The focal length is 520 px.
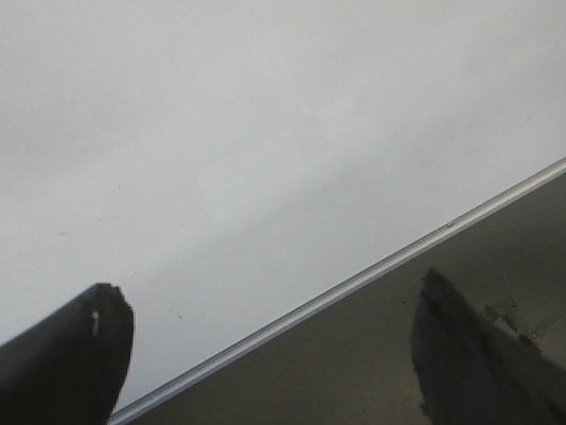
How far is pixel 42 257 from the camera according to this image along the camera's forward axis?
0.34m

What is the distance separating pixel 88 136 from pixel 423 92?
23.7 centimetres

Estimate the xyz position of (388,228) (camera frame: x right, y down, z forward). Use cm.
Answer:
(9.0, 1.4, 44.7)

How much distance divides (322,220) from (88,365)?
32.7 cm

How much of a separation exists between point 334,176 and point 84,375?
316 millimetres

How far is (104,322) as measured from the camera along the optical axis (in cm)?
10.1

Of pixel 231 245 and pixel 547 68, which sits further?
pixel 547 68

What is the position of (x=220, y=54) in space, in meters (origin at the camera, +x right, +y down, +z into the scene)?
(-0.038, -0.096, 0.315)

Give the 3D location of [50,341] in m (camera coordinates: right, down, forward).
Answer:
(-0.038, 0.021, 0.085)

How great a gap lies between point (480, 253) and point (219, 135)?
0.94 m

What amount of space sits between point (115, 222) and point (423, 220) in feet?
0.85

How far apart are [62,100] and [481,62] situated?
294mm

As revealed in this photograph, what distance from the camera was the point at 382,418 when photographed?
3.426 ft

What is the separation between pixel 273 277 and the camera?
42.7 cm

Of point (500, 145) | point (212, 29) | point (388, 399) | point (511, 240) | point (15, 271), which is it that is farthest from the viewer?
point (511, 240)

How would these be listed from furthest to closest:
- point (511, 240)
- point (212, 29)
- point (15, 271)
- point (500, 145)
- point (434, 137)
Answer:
point (511, 240) → point (500, 145) → point (434, 137) → point (15, 271) → point (212, 29)

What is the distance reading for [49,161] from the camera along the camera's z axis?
1.012ft

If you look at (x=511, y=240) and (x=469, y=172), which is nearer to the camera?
(x=469, y=172)

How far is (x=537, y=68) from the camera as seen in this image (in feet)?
1.36

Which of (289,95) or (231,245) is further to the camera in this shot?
(231,245)

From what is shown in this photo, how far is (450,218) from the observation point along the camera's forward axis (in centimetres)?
47.1

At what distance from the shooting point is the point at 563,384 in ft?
0.25

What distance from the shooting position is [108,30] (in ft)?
0.93
